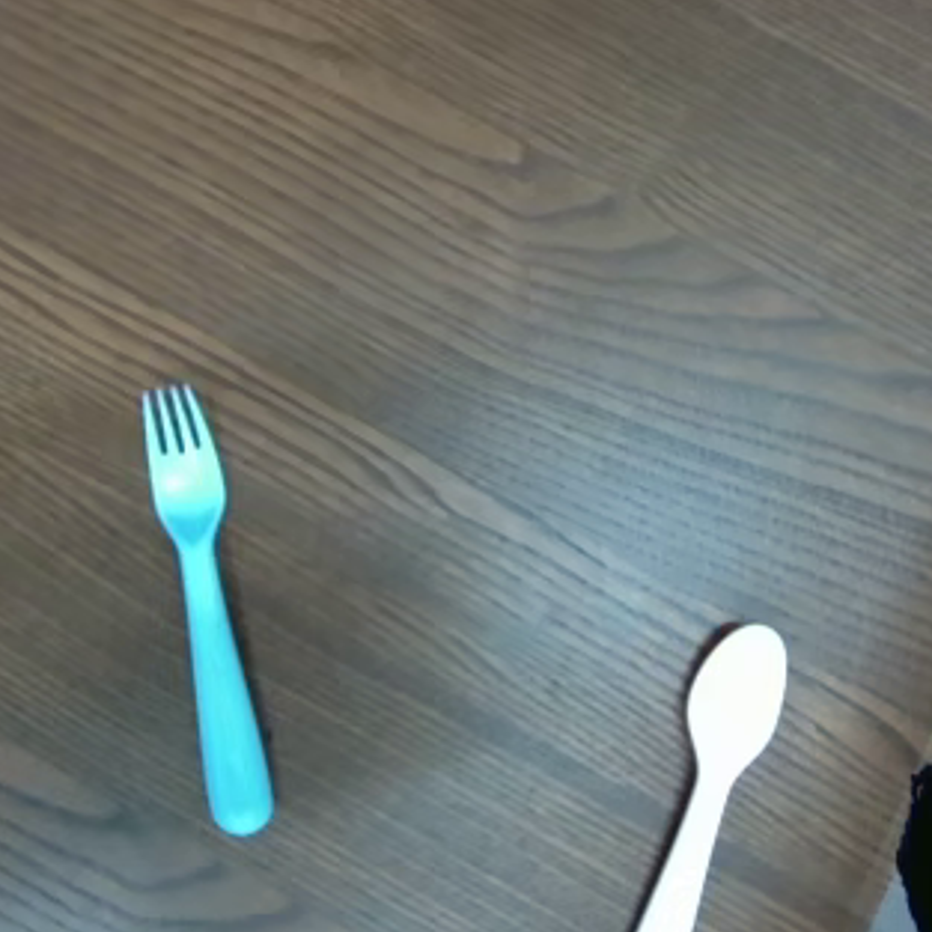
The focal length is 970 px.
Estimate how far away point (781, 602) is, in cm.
35.9
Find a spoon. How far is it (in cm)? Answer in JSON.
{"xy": [736, 692], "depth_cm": 34.7}
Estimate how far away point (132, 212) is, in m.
0.359
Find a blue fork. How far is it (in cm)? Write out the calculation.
Pixel: (180, 448)
Opposite edges: (172, 389), (242, 836)
Span in pixels = √((242 - 172)² + (836 - 389)²) = 452 px
Physical span ≈ 15.9 cm
Depth = focal length × physical span / span in pixels = 970 × 15.9 / 452 = 34.1 cm
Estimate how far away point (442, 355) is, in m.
0.360
